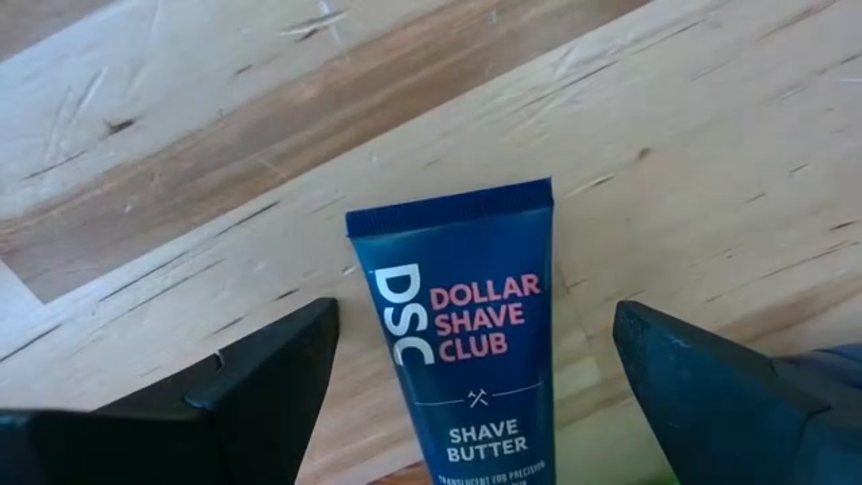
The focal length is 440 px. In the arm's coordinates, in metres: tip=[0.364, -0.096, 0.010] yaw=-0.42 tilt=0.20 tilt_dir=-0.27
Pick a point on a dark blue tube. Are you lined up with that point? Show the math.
Dark blue tube: pixel (453, 251)
Spot straight below the gripper: (474, 322)
Offset right in the picture: about -0.008 m
Offset up in the picture: about 0.022 m
Picture right, in the arm's axes = (cos(yaw), sin(yaw)) = (cos(-0.42), sin(-0.42)) = (0.913, -0.408)
Picture up, in the arm's axes = (-sin(yaw), cos(yaw)) = (0.408, 0.913)
Move = offset right * picture right + offset up * picture up = -0.008 * (0.913, -0.408) + 0.022 * (0.408, 0.913) = (0.002, 0.023) m
Target = tip + move = (0.364, -0.096) + (0.002, 0.023) = (0.366, -0.073) m
Length of the move = sqrt(0.002^2 + 0.023^2) = 0.023 m
Lined up (within 0.02 m)? 0.023 >= 0.02, so no
